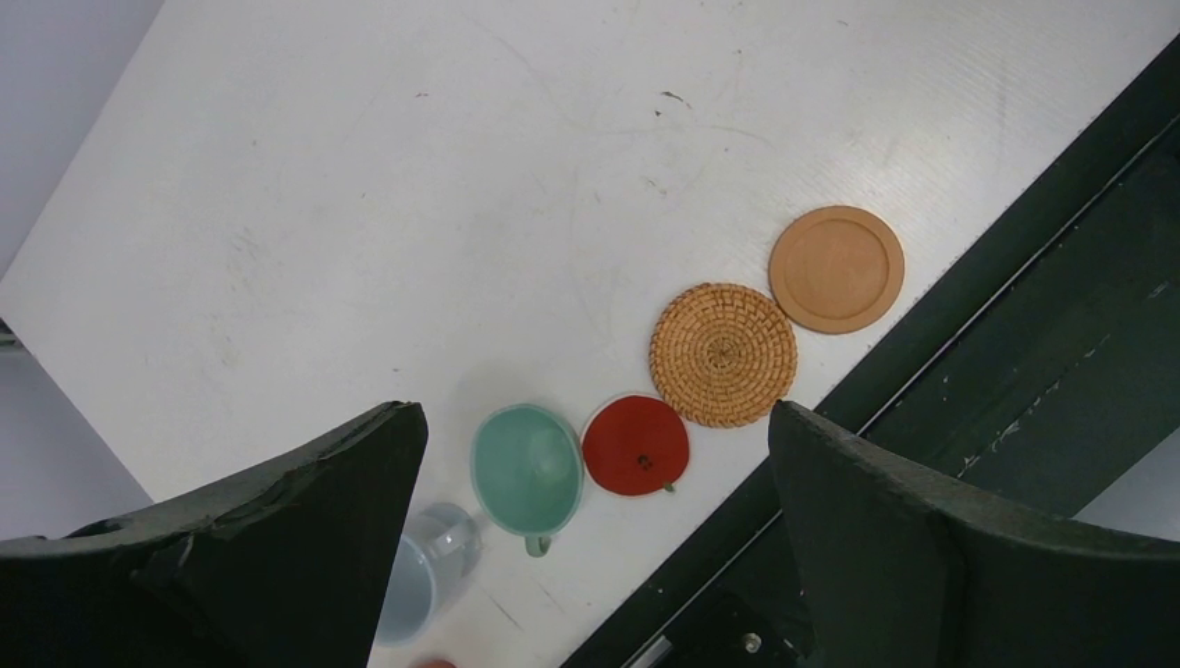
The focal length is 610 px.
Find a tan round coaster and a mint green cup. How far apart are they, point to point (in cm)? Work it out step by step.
Tan round coaster: pixel (722, 340), depth ~ 44.9 cm
Mint green cup: pixel (526, 452), depth ~ 48.6 cm
Difference in the image plane ~ 17.5 cm
Depth difference = 48.6 - 44.9 = 3.7 cm
Straight-line distance = sqrt(difference in the image plane**2 + depth difference**2) = sqrt(17.5**2 + 3.7**2) = 17.9 cm
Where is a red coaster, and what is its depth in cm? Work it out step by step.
Pixel: (636, 434)
Edges: (582, 446), (688, 446)
Apparent span = 688 - 582 = 106 px
Real span ~ 8.4 cm
Distance = focal length * real span / apparent span = 610 * 8.4 / 106 = 48.3 cm
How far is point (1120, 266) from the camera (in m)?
0.39
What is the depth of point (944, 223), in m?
0.41
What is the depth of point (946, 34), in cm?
40.8
